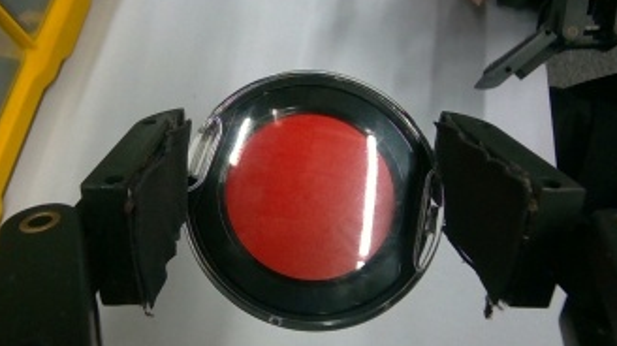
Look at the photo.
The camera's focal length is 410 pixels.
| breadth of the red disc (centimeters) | 3 |
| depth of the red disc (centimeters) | 8 |
